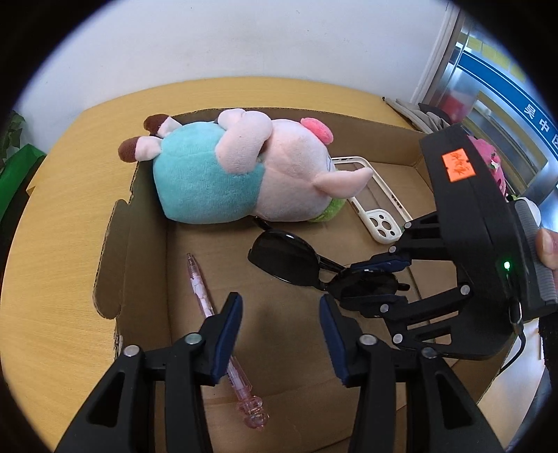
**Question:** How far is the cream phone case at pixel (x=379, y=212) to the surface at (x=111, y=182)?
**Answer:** About 37 cm.

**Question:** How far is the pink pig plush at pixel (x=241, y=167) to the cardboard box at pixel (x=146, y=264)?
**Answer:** About 10 cm.

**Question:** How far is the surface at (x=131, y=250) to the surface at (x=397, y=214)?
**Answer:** About 30 cm.

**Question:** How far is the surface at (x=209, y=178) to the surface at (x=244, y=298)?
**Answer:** About 10 cm.

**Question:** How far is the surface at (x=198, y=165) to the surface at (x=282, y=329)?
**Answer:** About 14 cm.

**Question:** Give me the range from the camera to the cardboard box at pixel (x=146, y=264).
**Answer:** That's 14 cm.

